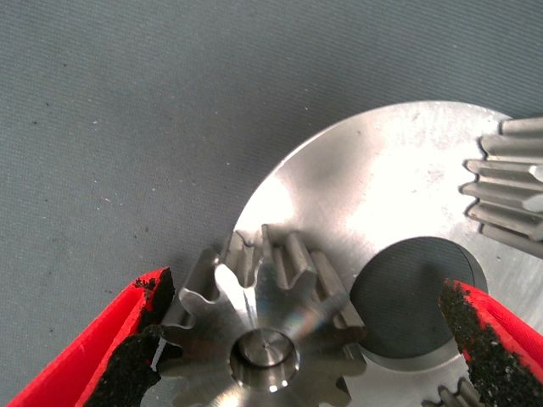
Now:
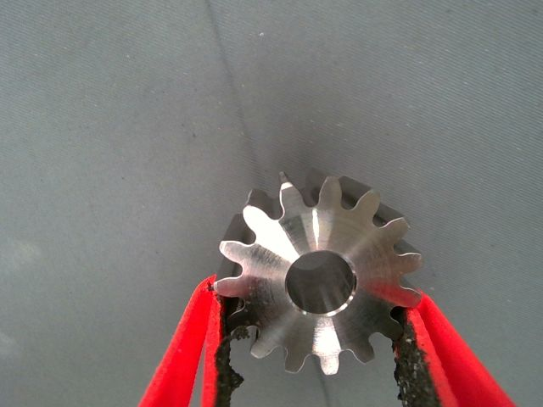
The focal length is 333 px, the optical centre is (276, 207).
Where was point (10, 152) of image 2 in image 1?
out of view
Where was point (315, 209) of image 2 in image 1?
moved
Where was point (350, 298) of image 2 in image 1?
moved
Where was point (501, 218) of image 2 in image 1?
out of view
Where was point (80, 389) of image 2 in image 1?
out of view
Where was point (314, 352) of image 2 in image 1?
moved
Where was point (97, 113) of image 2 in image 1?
out of view
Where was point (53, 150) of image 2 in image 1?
out of view
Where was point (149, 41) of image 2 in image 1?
out of view
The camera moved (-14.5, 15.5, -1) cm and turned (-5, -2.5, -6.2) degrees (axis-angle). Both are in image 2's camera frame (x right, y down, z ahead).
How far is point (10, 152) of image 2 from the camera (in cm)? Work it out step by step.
Same point in image 1: out of view, so can't triangulate
Depth by eye ≈ 15.9 cm
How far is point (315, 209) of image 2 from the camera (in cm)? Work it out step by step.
Same point in image 1: it moved, so can't triangulate
Depth by eye ≈ 7.3 cm
